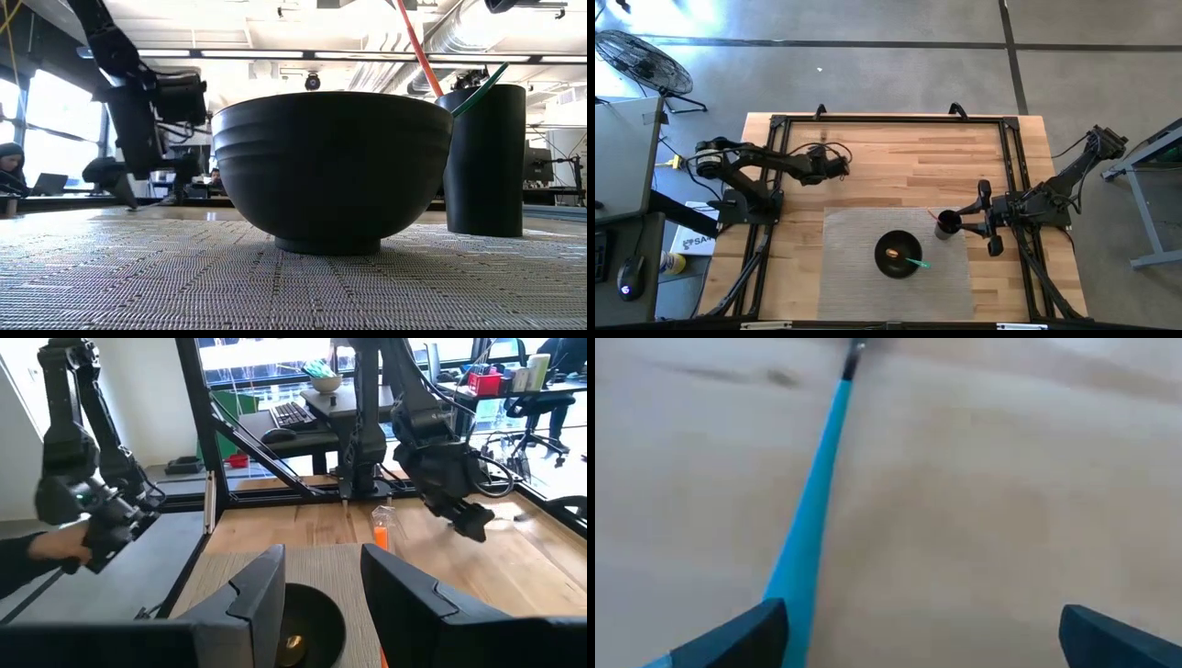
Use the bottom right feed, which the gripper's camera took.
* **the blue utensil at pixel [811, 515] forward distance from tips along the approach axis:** 1.8cm
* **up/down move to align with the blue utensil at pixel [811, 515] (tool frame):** up 2.6cm
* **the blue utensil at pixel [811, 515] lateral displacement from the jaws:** left 3.4cm
